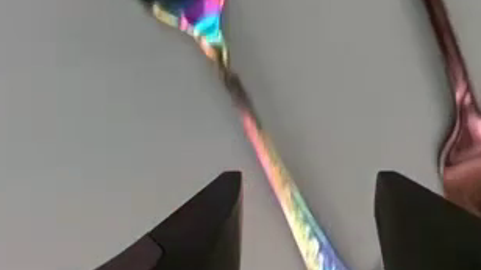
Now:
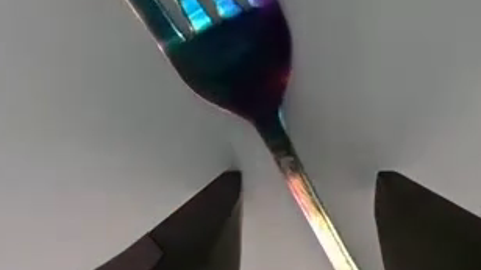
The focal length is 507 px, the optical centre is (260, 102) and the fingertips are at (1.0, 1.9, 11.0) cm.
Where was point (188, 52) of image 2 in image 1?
out of view
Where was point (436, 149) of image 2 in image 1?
[345, 67]
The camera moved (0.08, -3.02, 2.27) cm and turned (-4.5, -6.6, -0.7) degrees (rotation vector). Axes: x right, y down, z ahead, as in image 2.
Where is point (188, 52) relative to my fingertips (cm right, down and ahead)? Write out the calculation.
Match in image 1: out of view, so can't triangulate
Depth ~ 9.6 cm
Right of the camera = (x - centre x) * depth / focal length = (188 - 260) * 9.6 / 507 = -1.4 cm
Down from the camera = (y - centre y) * depth / focal length = (52 - 102) * 9.6 / 507 = -0.9 cm
Offset = (right, down, depth) - fingertips = (-1.4, -0.9, 9.6) - (1.0, 1.9, 11.0) = (-2.4, -2.8, -1.4) cm
Between the fingers? no
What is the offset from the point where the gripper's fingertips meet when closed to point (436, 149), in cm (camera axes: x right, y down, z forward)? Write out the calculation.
Match in image 1: (345, 67)
Lens distortion: small
Without the rotation = (345, 67) rotated by (4.5, 6.6, 0.7) degrees = (408, 27)
Shift in y = 27 - 149 = -122 px
Pixels from centre = 27 - 102 = -75 px
Depth = (focal length * move down - pixels from centre * move ahead) / shift = (507 * (-3.02) - (-75) * 2.27) / (-122) = (-1531.14 - (-170.25)) / (-122) = -1360.89 / (-122) = 11.2 cm
Right of the camera = (x - centre x) * depth / focal length = (436 - 260) * 11.2 / 507 = 3.9 cm
Down from the camera = (y - centre y) * depth / focal length = (149 - 102) * 11.2 / 507 = 1.0 cm
Offset = (right, down, depth) - fingertips = (3.9, 1.0, 11.2) - (1.0, 1.9, 11.0) = (2.9, -0.9, 0.2) cm
Between the fingers? maybe
